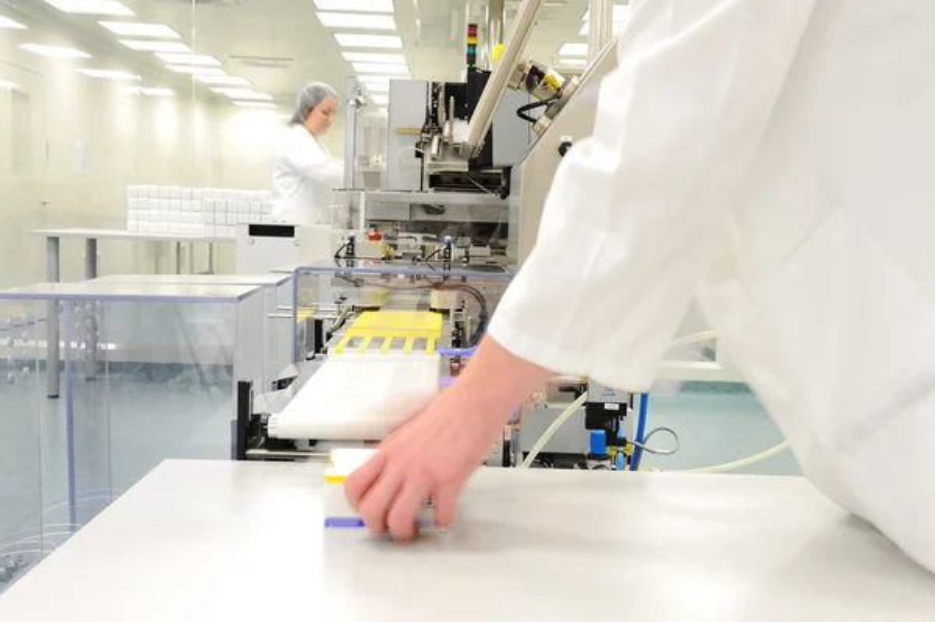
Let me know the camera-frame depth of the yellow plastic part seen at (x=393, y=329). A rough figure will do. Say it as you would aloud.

two hundred fifty-one centimetres

